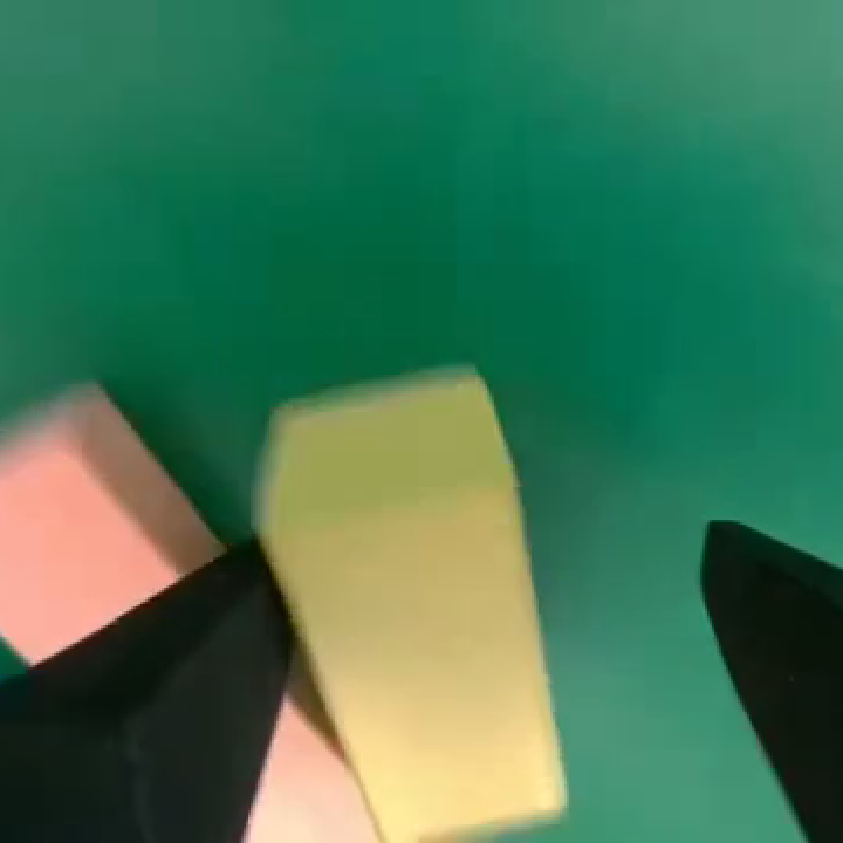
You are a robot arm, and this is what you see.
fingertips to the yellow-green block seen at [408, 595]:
0.025 meters.
